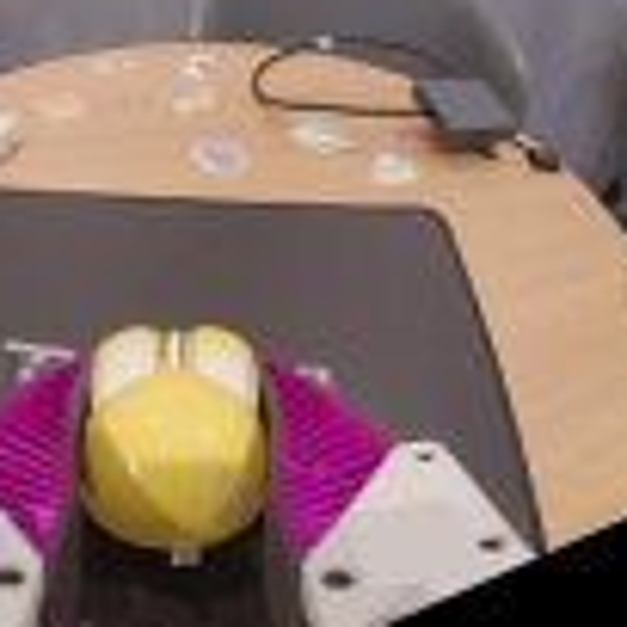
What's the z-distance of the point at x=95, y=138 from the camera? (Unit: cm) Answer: around 32.1 centimeters
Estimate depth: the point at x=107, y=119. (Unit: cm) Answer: around 33.8 centimeters
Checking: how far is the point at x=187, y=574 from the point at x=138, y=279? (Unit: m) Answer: around 0.141 meters
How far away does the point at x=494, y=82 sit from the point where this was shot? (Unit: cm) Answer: around 87.3 centimeters
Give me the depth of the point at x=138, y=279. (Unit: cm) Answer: around 24.5 centimeters
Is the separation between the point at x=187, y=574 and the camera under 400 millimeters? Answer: yes
